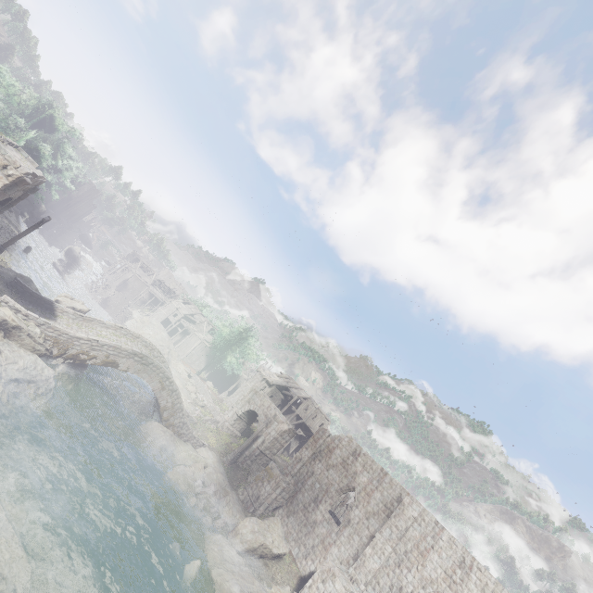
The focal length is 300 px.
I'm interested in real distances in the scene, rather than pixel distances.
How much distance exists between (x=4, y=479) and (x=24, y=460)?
1590 mm

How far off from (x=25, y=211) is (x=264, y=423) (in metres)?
49.6

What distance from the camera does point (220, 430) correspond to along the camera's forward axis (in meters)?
34.3

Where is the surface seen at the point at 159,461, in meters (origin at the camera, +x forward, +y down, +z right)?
(22.69, 12.66, -10.46)

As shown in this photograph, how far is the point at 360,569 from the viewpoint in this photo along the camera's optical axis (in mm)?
20438

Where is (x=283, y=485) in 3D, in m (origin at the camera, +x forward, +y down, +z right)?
(25.52, 16.31, -1.16)

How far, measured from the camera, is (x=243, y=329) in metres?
50.6

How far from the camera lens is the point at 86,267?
198ft

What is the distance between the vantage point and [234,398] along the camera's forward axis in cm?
4694

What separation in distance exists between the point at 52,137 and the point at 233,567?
159 feet

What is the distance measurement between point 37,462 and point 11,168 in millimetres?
14098

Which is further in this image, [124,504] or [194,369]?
[194,369]

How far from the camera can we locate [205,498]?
72.3 feet

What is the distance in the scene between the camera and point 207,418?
111 ft

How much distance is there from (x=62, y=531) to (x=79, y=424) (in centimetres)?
748

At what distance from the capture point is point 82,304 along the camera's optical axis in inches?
1195

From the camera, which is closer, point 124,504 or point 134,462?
point 124,504

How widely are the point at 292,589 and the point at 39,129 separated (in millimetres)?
54248

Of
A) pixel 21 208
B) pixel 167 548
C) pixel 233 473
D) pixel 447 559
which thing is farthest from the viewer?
pixel 21 208

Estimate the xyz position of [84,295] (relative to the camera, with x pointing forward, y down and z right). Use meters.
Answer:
(46.75, -0.22, -33.38)

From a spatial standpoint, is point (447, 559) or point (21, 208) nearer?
point (447, 559)

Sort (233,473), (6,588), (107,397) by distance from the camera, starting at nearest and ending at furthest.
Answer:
1. (6,588)
2. (107,397)
3. (233,473)

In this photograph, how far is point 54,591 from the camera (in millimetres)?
10516
